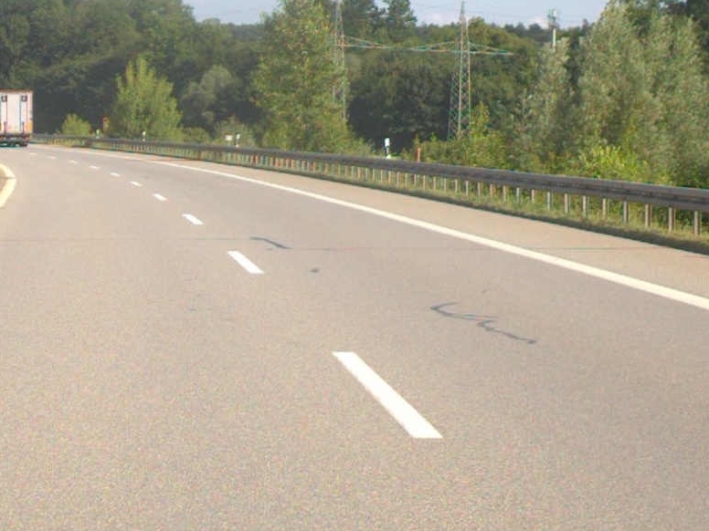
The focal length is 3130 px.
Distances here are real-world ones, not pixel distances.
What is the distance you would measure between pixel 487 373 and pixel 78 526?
803cm

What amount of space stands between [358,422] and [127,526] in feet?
14.6

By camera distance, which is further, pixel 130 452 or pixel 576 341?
pixel 576 341

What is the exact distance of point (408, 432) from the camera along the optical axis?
51.8ft

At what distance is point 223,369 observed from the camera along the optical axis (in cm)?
1993

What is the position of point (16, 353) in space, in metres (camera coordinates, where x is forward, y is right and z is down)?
(21.17, -2.29, 0.59)

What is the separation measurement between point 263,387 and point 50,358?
274cm

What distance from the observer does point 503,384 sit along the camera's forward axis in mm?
19009

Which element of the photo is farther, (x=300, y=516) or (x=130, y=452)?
(x=130, y=452)

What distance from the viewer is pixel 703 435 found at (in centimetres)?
1600

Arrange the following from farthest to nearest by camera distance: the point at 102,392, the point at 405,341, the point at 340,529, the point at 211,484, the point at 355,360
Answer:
the point at 405,341 > the point at 355,360 > the point at 102,392 > the point at 211,484 > the point at 340,529

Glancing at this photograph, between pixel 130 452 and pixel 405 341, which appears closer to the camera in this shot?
pixel 130 452

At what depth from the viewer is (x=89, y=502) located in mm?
12805

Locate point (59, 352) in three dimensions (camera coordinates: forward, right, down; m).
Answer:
(21.21, -2.00, 0.59)

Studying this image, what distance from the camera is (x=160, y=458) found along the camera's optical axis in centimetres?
1453

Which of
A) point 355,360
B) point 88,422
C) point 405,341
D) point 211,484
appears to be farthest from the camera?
point 405,341

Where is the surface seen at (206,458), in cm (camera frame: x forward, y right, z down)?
(1455, -69, 89)

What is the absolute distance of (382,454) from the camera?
48.7ft

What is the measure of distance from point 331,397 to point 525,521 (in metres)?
5.59

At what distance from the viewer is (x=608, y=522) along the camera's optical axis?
1241 centimetres

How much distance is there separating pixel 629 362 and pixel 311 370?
7.25 feet

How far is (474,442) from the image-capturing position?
609 inches

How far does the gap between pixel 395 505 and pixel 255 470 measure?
53.7 inches
